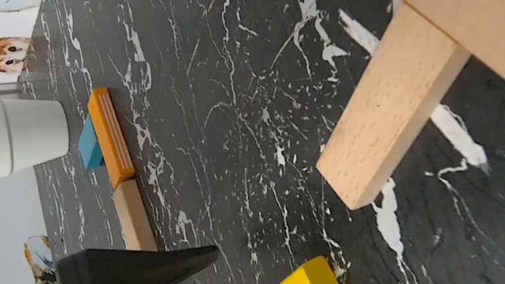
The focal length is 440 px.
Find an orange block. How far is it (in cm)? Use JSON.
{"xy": [112, 141], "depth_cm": 41.3}
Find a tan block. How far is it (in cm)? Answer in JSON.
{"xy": [417, 61], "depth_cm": 14.8}
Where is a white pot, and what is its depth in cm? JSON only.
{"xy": [24, 124], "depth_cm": 53.0}
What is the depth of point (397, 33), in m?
0.15
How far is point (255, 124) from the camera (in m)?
0.25
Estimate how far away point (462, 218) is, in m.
0.16
